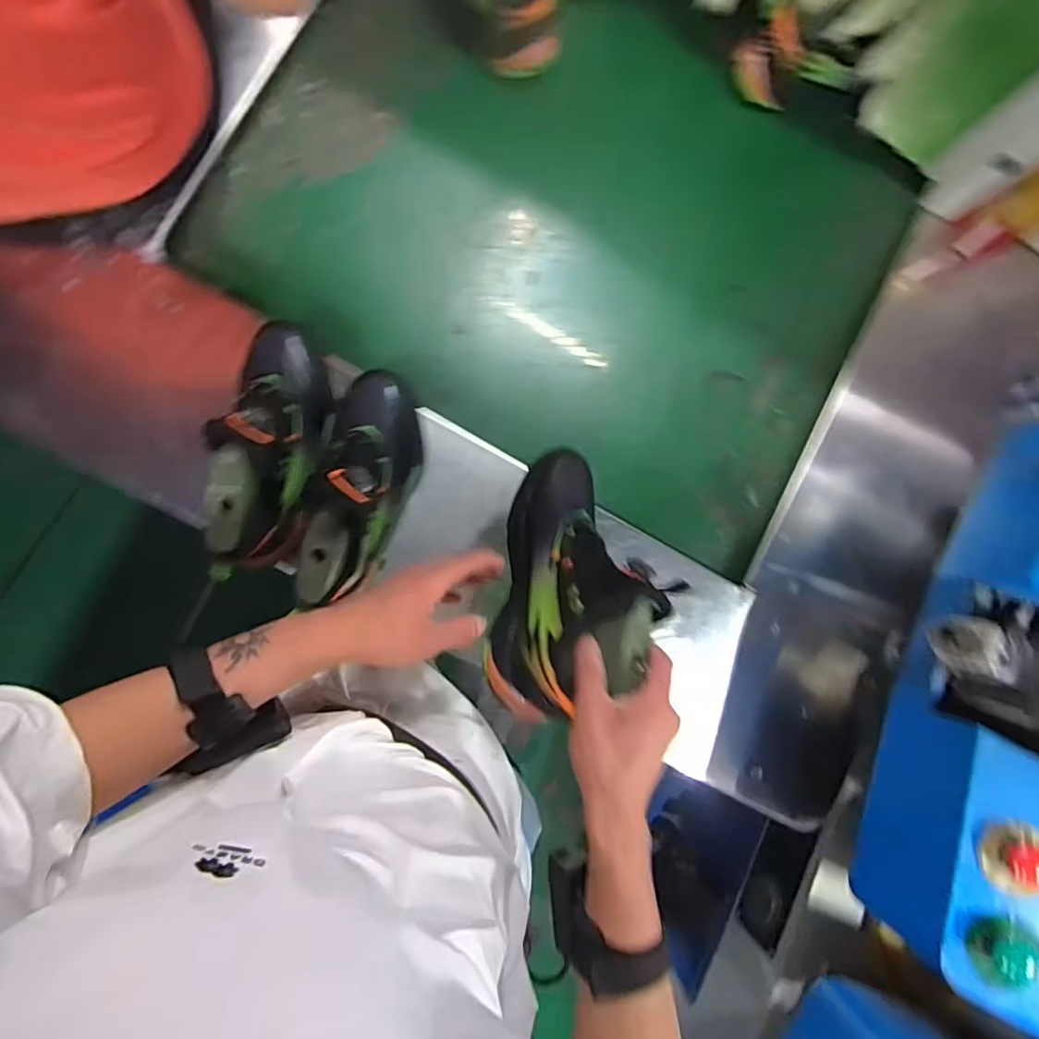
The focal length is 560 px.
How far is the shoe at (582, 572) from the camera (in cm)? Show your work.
Edge pixels: (582, 455), (540, 715)
Physical span across the line of sight ≈ 22.5 cm
Span in pixels = √((582 - 540)² + (715 - 455)²) = 263 px
Distance from the camera = focal length × physical span / span in pixels = 560 × 22.5 / 263 = 47.9 cm
